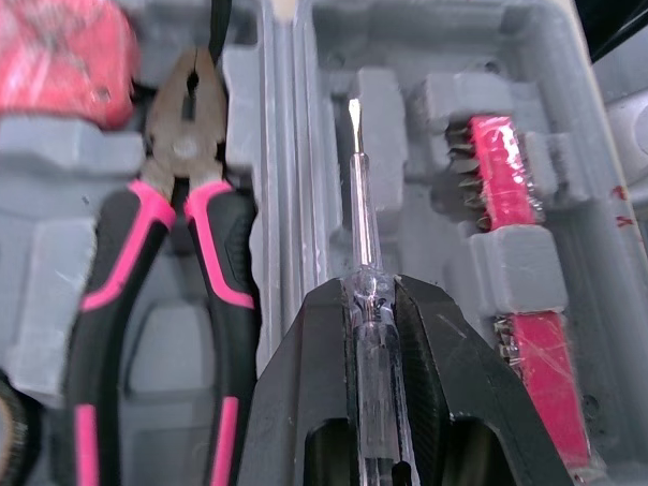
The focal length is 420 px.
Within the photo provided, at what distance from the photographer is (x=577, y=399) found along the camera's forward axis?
129mm

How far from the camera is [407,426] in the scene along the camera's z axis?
76 millimetres

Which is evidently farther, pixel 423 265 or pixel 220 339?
pixel 423 265

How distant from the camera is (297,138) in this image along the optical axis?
0.148m

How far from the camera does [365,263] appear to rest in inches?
3.99

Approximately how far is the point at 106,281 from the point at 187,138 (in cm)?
5.5

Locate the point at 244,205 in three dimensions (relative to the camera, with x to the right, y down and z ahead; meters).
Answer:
(-0.026, -0.012, 0.141)

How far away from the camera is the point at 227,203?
0.454ft

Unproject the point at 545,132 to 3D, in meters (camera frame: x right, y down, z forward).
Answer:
(0.091, -0.045, 0.170)

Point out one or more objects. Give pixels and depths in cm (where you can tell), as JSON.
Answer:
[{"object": "clear-handled screwdriver", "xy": [357, 234]}, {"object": "pliers", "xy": [182, 149], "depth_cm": 14.6}]

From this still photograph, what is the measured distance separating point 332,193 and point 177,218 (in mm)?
53

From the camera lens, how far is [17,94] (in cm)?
14.5

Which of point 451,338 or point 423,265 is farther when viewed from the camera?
point 423,265

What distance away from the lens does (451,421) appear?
2.25 inches

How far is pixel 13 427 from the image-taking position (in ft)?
0.378

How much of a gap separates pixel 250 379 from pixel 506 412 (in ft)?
0.266

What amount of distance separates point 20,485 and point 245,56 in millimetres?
154
